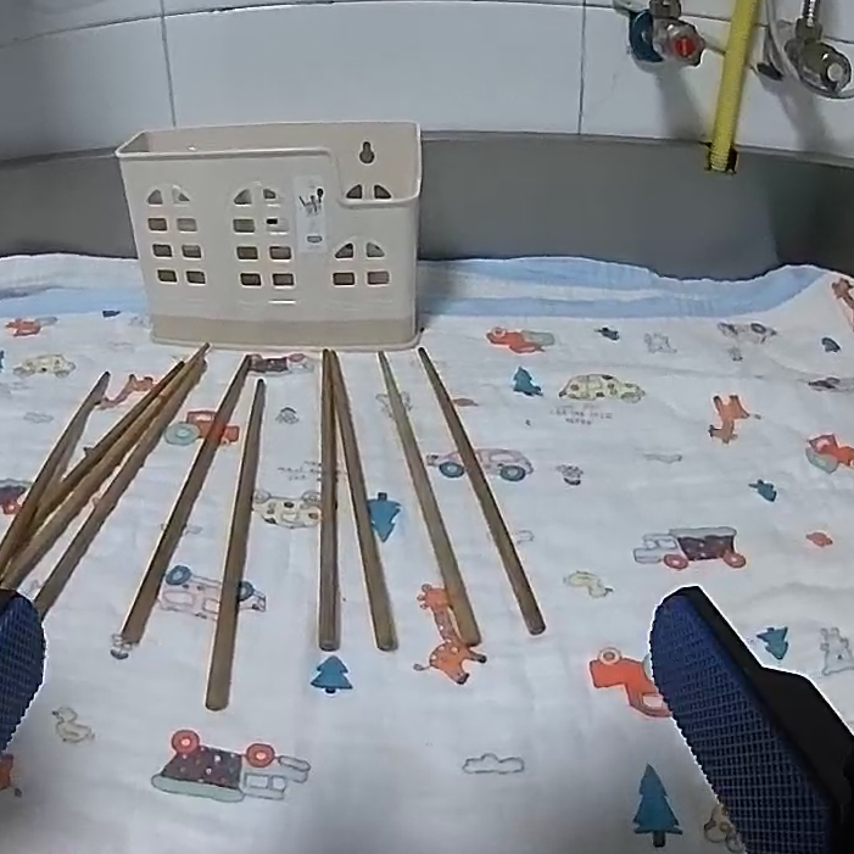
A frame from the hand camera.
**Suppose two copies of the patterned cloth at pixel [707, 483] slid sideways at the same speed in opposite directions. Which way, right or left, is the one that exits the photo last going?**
Left

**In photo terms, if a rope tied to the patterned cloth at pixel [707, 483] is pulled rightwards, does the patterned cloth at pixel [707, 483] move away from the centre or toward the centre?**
Away from the centre

